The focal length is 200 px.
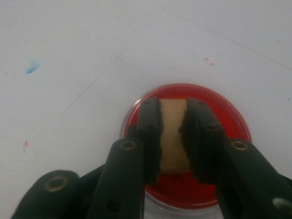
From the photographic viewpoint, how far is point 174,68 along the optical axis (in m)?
0.16

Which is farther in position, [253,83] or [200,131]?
[253,83]

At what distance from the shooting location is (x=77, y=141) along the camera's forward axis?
0.13 meters

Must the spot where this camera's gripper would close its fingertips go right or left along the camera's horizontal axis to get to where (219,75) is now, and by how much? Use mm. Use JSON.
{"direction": "right", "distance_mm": 44}

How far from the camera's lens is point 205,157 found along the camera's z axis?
7.5cm

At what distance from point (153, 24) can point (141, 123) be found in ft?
0.42

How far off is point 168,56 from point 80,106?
78 mm

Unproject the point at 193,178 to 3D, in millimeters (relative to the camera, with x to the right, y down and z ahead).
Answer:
(22, 33, 93)

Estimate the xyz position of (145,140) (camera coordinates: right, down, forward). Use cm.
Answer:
(0.0, 1.2, 7.6)

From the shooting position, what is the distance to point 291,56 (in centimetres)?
16.3

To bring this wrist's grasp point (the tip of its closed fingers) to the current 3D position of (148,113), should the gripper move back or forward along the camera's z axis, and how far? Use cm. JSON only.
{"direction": "back", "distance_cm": 2.5}

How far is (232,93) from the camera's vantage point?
0.482 ft

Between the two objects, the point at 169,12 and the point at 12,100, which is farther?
the point at 169,12

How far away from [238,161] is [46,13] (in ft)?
0.65

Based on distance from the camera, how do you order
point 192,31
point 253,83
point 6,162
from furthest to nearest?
point 192,31, point 253,83, point 6,162

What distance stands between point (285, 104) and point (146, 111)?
0.12 meters

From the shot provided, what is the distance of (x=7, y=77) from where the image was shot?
0.15m

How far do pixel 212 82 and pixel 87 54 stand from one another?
0.10 m

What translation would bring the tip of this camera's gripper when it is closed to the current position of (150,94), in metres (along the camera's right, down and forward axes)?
(-0.011, -0.016, 0.015)

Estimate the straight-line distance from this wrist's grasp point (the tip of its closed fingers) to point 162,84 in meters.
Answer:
0.05

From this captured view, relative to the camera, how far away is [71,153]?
127 mm

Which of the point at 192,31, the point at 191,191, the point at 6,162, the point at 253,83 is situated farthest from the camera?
the point at 192,31

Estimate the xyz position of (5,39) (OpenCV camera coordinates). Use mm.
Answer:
(-115, -57, 168)

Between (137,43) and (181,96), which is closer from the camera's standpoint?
(181,96)

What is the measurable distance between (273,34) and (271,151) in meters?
0.11

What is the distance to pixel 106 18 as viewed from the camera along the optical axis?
0.18 metres

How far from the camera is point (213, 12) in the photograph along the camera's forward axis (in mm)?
185
